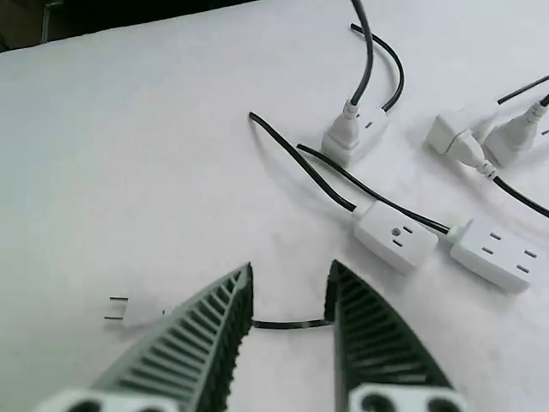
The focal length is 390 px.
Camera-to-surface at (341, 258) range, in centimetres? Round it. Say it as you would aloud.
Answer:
Twenty-five centimetres
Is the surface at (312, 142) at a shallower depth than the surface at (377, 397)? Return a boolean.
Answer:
False
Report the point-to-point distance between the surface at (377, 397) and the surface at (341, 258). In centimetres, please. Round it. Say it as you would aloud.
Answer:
Seventeen centimetres
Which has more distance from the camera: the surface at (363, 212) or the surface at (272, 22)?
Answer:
The surface at (272, 22)
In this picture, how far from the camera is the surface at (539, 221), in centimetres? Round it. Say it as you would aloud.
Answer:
Twenty-five centimetres
